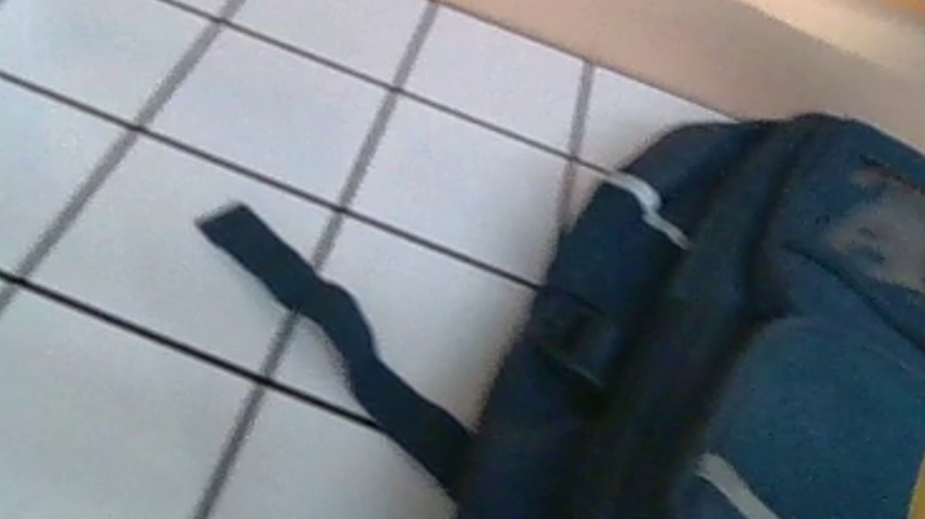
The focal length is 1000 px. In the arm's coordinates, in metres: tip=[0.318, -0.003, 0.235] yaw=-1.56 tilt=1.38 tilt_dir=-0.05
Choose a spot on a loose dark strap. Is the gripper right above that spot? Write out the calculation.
Loose dark strap: at (349, 331)
Where the gripper would land: below the image
Gap right in the image ≈ 0.041 m
Gap up in the image ≈ 0.207 m
Image right, in the arm's axes = (cos(yaw), sin(yaw)) = (cos(-1.56), sin(-1.56)) = (0.011, -1.000)
Image up, in the arm's axes = (-sin(yaw), cos(yaw)) = (1.000, 0.011)
Move = gap right × image right + gap up × image up = 0.041 × (0.011, -1.000) + 0.207 × (1.000, 0.011) = (0.207, -0.039) m
Target = tip + move = (0.318, -0.003) + (0.207, -0.039) = (0.525, -0.042) m
Distance to move = √(0.207² + (-0.039)²) = 0.211 m
Lined up (within 0.02 m)? 0.211 ≥ 0.02, so no
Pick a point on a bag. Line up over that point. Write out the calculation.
Bag: at (810, 452)
Where the gripper would land: below the image
Gap right in the image ≈ 0.160 m
Gap up in the image ≈ 0.117 m
Image right, in the arm's axes = (cos(yaw), sin(yaw)) = (cos(-1.56), sin(-1.56)) = (0.011, -1.000)
Image up, in the arm's axes = (-sin(yaw), cos(yaw)) = (1.000, 0.011)
Move = gap right × image right + gap up × image up = 0.160 × (0.011, -1.000) + 0.117 × (1.000, 0.011) = (0.119, -0.159) m
Target = tip + move = (0.318, -0.003) + (0.119, -0.159) = (0.437, -0.162) m
Distance to move = √(0.119² + (-0.159)²) = 0.199 m
Lined up before moving (within 0.02 m)? 0.199 ≥ 0.02, so no
